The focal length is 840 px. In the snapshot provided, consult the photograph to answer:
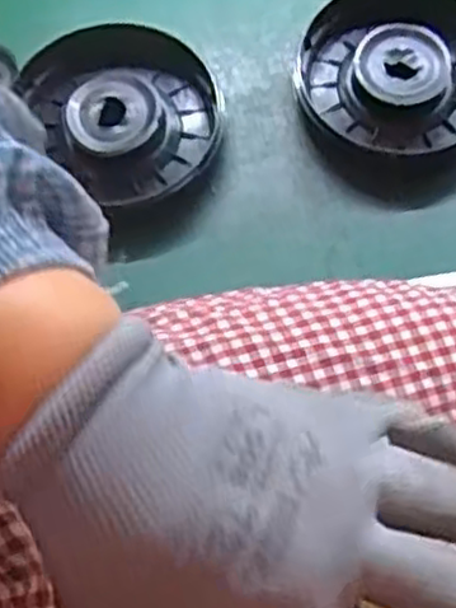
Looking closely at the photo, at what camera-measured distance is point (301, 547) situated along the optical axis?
0.22m

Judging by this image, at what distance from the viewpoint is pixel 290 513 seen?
22.8 cm

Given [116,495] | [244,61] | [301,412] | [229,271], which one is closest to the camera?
[116,495]

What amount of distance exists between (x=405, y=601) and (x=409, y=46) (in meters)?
0.42

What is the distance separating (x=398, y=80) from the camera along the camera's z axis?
1.814 feet

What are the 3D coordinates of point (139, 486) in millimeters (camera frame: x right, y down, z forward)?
(-24, 49, 224)

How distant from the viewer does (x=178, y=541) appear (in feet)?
0.73

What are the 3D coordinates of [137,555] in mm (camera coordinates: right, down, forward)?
(-24, 67, 222)

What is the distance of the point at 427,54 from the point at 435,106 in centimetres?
3.3

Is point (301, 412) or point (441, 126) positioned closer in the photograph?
point (301, 412)

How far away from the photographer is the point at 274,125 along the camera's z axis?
570mm

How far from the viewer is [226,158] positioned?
22.30 inches

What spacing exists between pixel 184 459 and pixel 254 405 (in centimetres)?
2.9

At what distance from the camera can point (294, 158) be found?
56.3 centimetres

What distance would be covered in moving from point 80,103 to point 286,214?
0.15m

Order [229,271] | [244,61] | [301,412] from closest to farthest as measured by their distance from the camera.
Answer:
[301,412] < [229,271] < [244,61]

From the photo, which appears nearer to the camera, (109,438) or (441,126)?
(109,438)

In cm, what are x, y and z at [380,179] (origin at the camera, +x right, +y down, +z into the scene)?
(10.1, -8.1, 55.1)

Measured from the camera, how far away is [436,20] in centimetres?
57.1

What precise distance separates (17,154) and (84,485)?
0.10 m

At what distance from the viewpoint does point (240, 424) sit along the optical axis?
24.2 centimetres

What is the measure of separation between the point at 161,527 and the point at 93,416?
3.5 cm
